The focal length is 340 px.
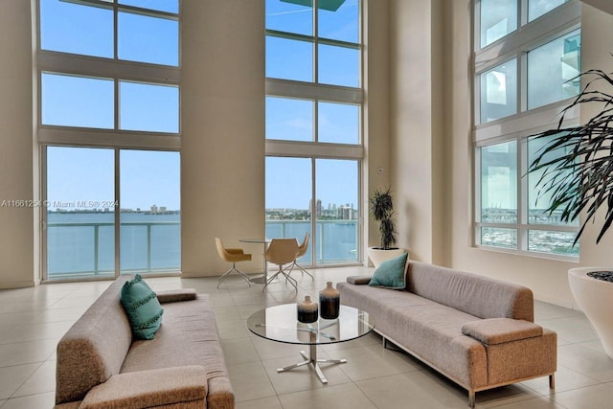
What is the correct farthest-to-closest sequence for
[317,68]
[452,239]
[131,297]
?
1. [317,68]
2. [452,239]
3. [131,297]

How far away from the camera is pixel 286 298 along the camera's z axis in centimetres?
503

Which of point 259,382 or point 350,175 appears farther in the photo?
point 350,175

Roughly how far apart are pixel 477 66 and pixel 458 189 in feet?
7.07

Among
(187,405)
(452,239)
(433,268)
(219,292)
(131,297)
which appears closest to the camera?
(187,405)

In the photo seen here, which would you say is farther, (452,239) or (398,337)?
(452,239)

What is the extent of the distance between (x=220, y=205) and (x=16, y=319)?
11.2 ft

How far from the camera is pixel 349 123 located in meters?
7.85

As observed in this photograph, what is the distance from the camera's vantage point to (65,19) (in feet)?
20.2

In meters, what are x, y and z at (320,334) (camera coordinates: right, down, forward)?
(0.10, 0.97, 2.55)

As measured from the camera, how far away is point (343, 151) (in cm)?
764

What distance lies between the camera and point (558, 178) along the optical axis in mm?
4793

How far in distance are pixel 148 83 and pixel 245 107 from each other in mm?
1855

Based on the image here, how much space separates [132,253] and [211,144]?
8.36 ft

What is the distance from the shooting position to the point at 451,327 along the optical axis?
2.66 metres

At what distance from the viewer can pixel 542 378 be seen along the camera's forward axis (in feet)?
8.68

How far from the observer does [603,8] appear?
333cm

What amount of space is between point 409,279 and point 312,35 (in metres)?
5.99

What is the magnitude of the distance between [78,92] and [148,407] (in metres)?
6.49

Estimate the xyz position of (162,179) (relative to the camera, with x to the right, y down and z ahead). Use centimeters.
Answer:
(-278, -48, 662)

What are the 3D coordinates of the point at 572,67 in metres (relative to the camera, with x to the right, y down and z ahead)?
(3.55, -1.83, 4.59)

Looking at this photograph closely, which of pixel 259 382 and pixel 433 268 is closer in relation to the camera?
pixel 259 382

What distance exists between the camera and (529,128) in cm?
508
